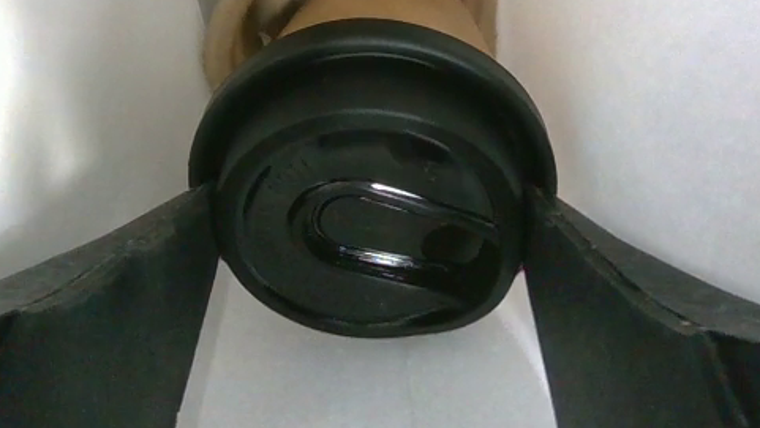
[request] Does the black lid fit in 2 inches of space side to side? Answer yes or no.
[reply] No
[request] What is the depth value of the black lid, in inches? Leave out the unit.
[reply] 5.0
